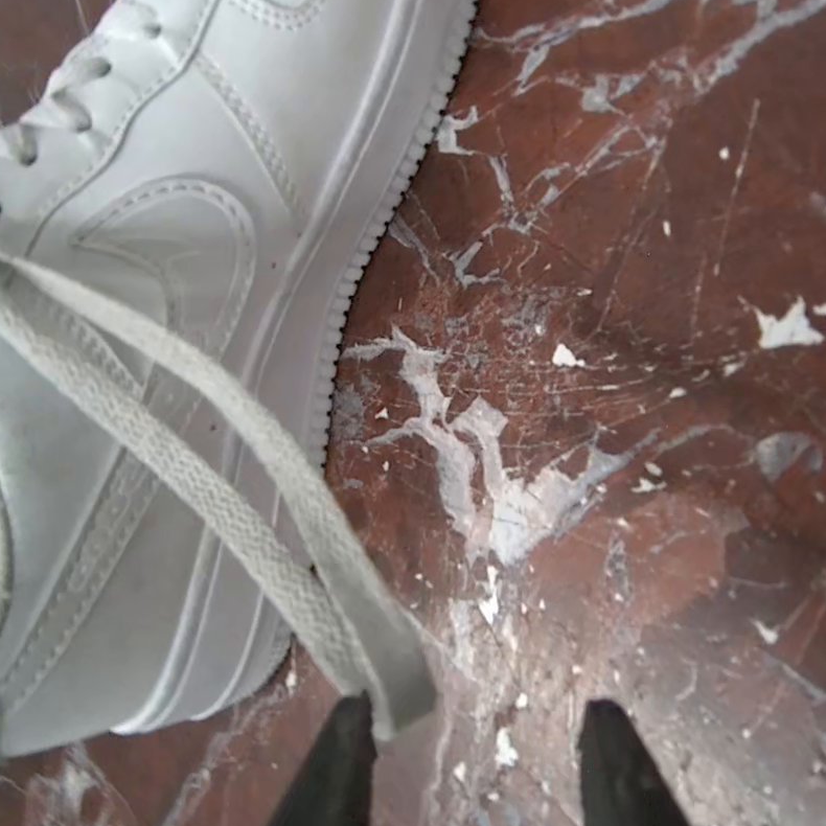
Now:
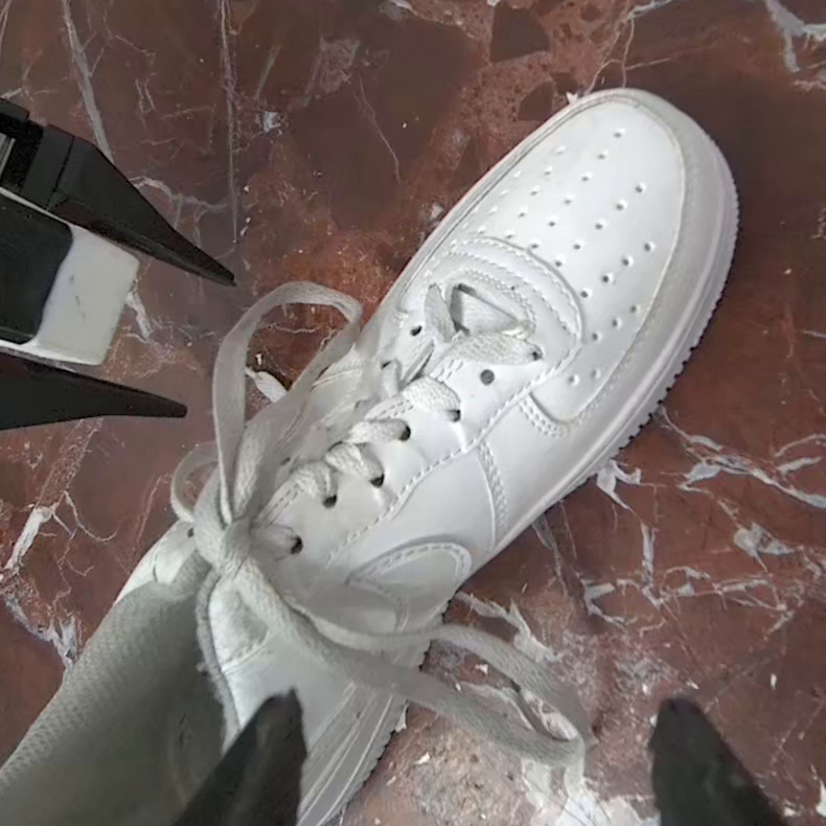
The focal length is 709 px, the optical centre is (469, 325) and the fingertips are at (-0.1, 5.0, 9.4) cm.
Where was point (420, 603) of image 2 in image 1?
[193, 269]
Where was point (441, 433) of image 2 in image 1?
[145, 54]
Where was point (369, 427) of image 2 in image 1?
[64, 74]
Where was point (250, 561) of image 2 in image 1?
out of view
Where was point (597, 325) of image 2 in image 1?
out of view
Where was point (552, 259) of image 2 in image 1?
out of view
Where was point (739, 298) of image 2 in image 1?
out of view
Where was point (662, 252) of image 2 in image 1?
out of view
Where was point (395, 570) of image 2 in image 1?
[132, 220]
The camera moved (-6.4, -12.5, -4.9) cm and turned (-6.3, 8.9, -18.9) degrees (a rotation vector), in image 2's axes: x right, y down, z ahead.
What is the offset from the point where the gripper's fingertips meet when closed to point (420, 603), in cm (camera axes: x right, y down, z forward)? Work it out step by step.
In image 1: (193, 269)
Lens distortion: small
Without the rotation = (193, 269) rotated by (6.3, -8.9, 18.9) degrees = (102, 69)
Parallax in y = 69 - 603 = -534 px
Pixels from centre = 69 - 325 = -256 px
Depth = (focal length · move down - pixels from centre · move ahead) / parallax = (709 · (-12.5) - (-256) · (-4.9)) / (-534) = (-8862.5 - 1254.4) / (-534) = -10116.9 / (-534) = 18.9 cm
Right of the camera ≈ -1.3 cm
Down from the camera ≈ 7.0 cm
Offset = (right, down, depth) - fingertips = (-1.3, 7.0, 18.9) - (-0.1, 5.0, 9.4) = (-1.2, 2.0, 9.5) cm
Would closing now pinch that exact spot? no
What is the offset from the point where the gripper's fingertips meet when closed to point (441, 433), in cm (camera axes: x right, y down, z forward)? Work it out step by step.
In image 1: (145, 54)
Lens distortion: small
Without the rotation = (145, 54) rotated by (6.3, -8.9, 18.9) degrees = (116, -191)
Parallax in y = -191 - 433 = -624 px
Pixels from centre = -191 - 325 = -516 px
Depth = (focal length · move down - pixels from centre · move ahead) / parallax = (709 · (-12.5) - (-516) · (-4.9)) / (-624) = (-8862.5 - 2528.4) / (-624) = -11390.9 / (-624) = 18.3 cm
Right of the camera ≈ -0.7 cm
Down from the camera ≈ 2.6 cm
Offset = (right, down, depth) - fingertips = (-0.7, 2.6, 18.3) - (-0.1, 5.0, 9.4) = (-0.6, -2.4, 8.9) cm
Would closing now pinch that exact spot? no
